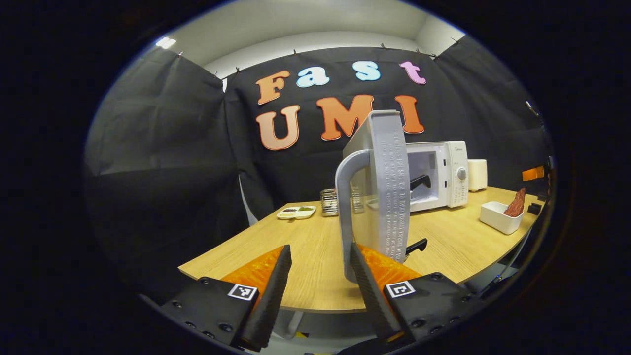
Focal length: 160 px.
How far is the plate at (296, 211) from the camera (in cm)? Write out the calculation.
Real size ≈ 17.2 cm
Edges: (276, 214), (315, 211)
Apparent size = √((315 - 276)² + (214 - 211)²) = 39 px
Distance from the camera = focal length · real size / apparent size = 160 · 17.2 / 39 = 70.6 cm
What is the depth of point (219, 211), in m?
0.812
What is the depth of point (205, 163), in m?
0.760
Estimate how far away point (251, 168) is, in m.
1.100
